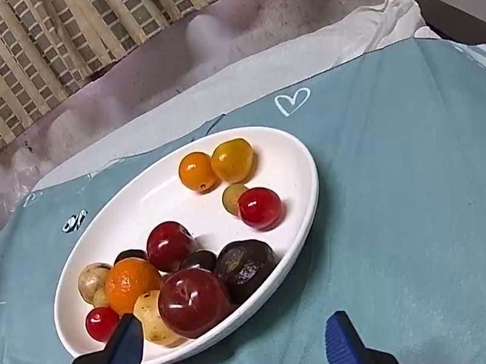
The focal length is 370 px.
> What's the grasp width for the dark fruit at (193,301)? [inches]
about 1.6 inches
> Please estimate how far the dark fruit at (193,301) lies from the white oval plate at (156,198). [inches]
about 8.4 inches
